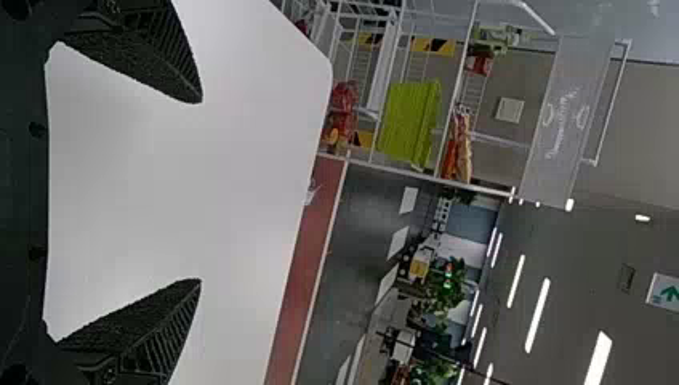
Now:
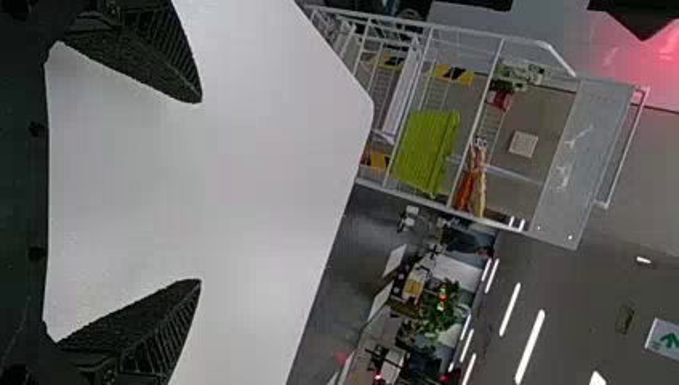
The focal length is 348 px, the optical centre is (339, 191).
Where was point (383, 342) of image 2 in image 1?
[394, 324]
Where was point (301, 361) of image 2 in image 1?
[312, 348]
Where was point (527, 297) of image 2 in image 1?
[532, 267]
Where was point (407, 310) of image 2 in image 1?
[415, 290]
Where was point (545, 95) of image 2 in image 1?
[526, 58]
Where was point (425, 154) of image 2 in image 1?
[408, 127]
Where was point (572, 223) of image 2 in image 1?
[561, 183]
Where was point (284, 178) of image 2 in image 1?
[229, 134]
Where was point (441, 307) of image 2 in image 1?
[447, 284]
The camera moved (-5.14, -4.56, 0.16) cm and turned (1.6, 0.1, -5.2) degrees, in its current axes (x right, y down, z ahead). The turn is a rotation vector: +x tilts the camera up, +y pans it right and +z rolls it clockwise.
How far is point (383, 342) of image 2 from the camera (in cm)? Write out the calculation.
Same point in image 1: (394, 324)
Lens distortion: small
Corrected for the turn = (394, 324) rotated by (-1.6, -0.1, 5.2) degrees = (381, 340)
Shift in x = 381 - 383 = -2 px, too small to triangulate
Depth ≈ 794.3 cm
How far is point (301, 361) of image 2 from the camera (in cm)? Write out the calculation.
Same point in image 1: (312, 348)
Lens distortion: small
Corrected for the turn = (312, 348) rotated by (-1.6, -0.1, 5.2) degrees = (296, 357)
Shift in x = 296 - 301 = -5 px, too small to triangulate
Depth ≈ 356.3 cm
